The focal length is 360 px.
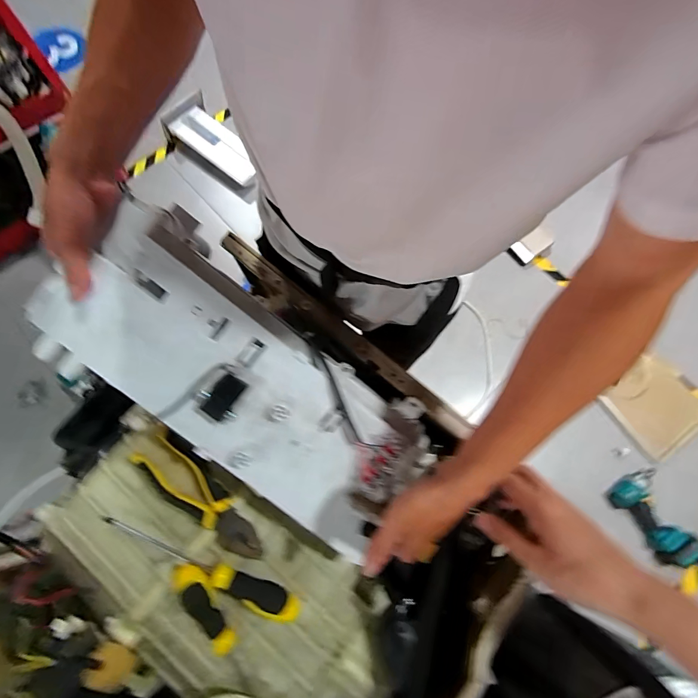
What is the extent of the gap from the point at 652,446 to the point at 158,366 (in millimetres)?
1485

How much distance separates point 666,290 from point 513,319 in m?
1.223

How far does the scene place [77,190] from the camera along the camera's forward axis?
335mm

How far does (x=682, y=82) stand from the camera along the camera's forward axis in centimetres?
14.7

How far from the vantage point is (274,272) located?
0.466 metres

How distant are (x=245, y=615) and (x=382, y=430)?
0.264m

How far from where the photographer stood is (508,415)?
11.64 inches

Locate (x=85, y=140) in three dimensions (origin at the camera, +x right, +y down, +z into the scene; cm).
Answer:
(-24.1, -19.1, 33.1)

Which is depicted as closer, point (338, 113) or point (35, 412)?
point (338, 113)

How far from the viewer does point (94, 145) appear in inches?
13.24

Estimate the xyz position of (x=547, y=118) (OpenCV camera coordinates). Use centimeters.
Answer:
(9.6, -11.2, 17.6)

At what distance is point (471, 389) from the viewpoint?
1258 millimetres

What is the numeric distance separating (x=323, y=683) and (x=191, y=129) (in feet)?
5.312

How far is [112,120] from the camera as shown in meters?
0.339

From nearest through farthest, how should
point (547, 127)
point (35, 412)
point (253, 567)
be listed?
1. point (547, 127)
2. point (253, 567)
3. point (35, 412)

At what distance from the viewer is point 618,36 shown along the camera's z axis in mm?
143

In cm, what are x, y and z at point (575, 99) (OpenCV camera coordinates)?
(10.4, -11.4, 16.6)

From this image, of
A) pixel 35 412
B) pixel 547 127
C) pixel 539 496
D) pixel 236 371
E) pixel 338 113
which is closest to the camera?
pixel 547 127

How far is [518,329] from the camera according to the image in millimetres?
1357

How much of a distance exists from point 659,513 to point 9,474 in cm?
214.0

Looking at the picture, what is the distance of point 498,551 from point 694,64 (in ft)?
1.522

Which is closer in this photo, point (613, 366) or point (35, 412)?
point (613, 366)
